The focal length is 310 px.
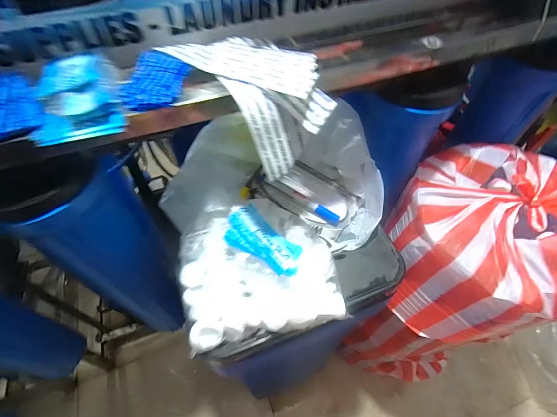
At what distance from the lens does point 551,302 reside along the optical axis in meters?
0.402

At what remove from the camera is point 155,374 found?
109.9 centimetres

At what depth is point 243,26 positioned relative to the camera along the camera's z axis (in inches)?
14.76

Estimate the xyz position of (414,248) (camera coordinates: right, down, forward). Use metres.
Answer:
(0.213, 0.063, 0.483)

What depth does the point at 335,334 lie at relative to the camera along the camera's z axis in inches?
40.70

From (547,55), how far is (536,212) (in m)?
0.232

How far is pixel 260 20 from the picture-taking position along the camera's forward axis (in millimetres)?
377

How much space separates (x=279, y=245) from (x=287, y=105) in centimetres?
18.4

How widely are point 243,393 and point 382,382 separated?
58.1cm

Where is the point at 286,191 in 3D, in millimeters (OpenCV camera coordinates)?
(13, -27, 477)

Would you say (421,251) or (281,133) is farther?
(421,251)

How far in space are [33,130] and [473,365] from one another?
1.348 metres

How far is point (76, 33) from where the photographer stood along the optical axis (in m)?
0.319

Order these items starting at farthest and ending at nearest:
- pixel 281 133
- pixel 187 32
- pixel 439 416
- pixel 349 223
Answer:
pixel 439 416 → pixel 349 223 → pixel 187 32 → pixel 281 133

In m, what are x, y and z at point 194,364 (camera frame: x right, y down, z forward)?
(-0.326, 0.605, 1.192)

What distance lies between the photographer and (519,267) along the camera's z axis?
0.413 m

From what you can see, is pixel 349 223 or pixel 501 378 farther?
pixel 501 378

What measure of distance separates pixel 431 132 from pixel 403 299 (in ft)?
0.967

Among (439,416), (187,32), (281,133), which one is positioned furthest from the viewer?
(439,416)

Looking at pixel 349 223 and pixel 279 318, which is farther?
pixel 349 223

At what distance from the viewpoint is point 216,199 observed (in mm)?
473

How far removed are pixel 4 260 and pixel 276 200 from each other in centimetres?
113.1

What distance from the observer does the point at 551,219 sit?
1.550ft
